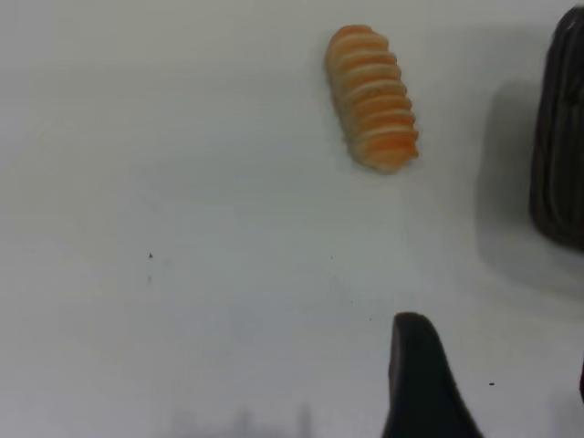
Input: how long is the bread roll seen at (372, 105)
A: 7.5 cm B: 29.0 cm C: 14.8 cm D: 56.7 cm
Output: C
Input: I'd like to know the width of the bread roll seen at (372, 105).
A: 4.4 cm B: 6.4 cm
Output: B
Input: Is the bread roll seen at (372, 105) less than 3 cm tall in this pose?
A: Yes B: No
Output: B
